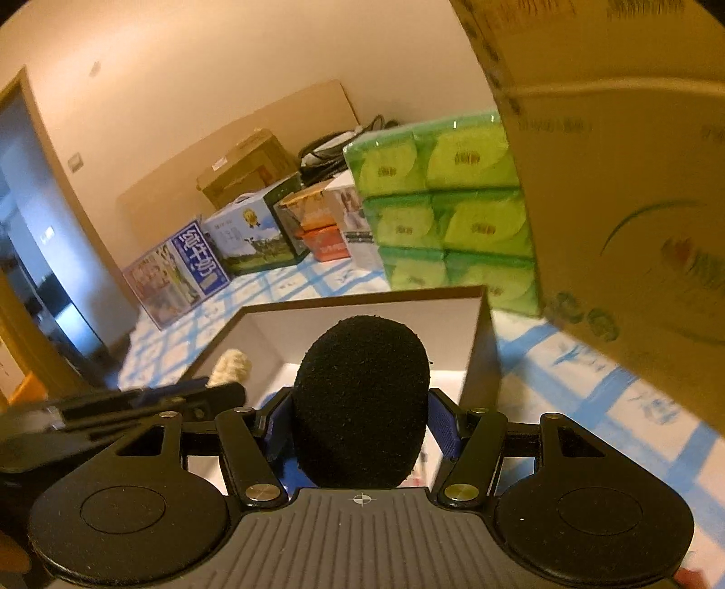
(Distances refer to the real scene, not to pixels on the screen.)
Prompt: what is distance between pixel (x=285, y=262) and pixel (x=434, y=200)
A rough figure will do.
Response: 548mm

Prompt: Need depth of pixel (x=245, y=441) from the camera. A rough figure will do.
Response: 77mm

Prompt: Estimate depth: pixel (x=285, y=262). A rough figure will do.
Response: 867mm

